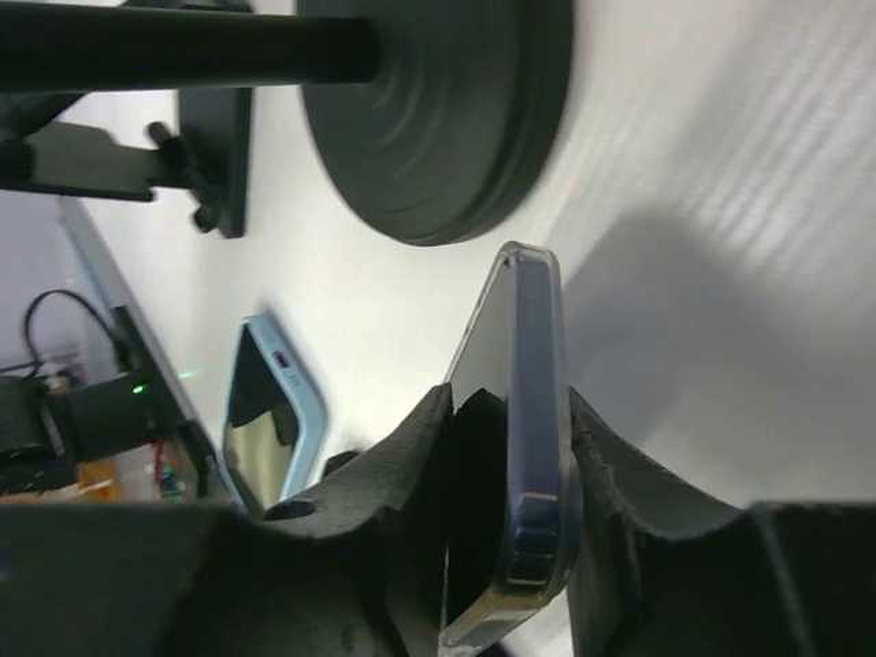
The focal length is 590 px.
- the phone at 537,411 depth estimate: 9.7 cm
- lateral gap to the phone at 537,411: right: 0.6 cm
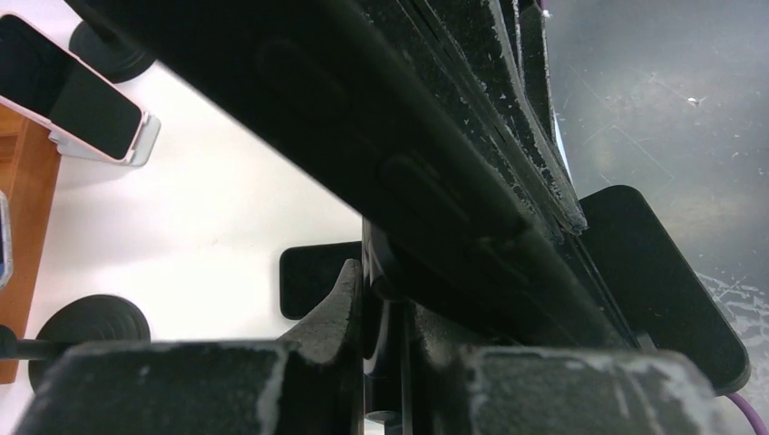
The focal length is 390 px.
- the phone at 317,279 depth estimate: 40.6 cm
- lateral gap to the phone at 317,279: left: 7.2 cm
